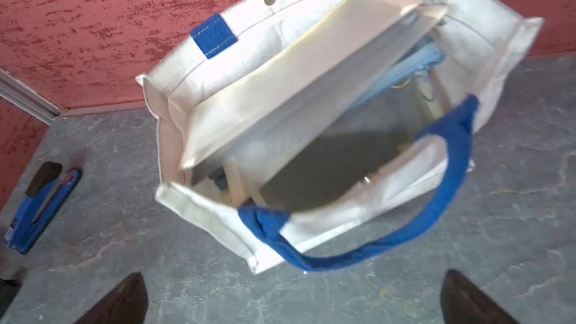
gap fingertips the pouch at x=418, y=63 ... 197 millimetres
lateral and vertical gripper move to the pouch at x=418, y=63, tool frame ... 101 millimetres right; 20 millimetres up
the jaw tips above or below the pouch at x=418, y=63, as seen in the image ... below
